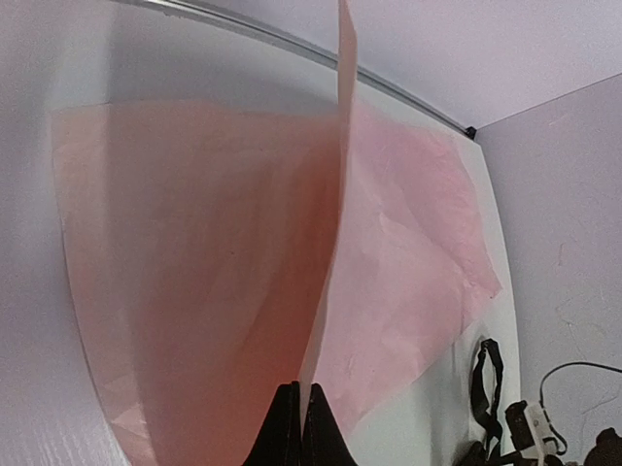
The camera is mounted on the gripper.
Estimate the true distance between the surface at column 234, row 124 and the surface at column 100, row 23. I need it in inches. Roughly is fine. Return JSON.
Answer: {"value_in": 5}
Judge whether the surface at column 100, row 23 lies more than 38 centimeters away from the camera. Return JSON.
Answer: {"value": false}
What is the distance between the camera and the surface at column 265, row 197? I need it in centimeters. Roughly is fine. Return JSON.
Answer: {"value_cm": 23}
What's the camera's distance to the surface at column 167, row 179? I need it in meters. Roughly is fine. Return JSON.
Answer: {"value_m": 0.19}
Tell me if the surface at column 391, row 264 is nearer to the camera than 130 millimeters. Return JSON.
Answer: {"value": false}
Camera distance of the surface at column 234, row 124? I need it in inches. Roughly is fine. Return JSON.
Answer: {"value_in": 9}
